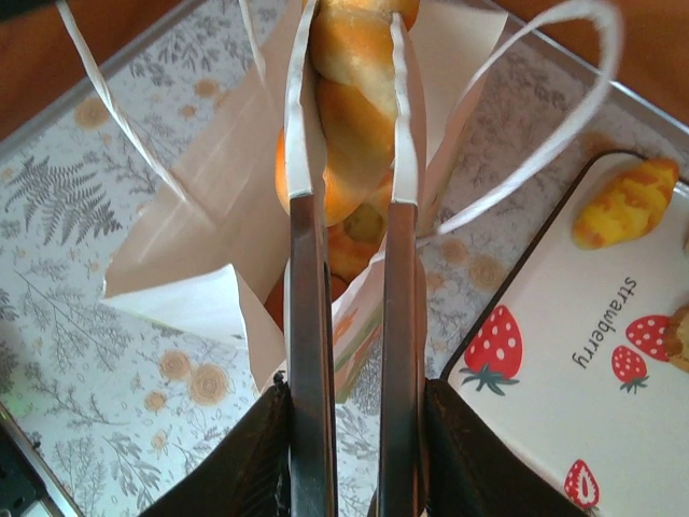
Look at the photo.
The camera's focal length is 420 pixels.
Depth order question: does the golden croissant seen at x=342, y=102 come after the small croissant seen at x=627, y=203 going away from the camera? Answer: no
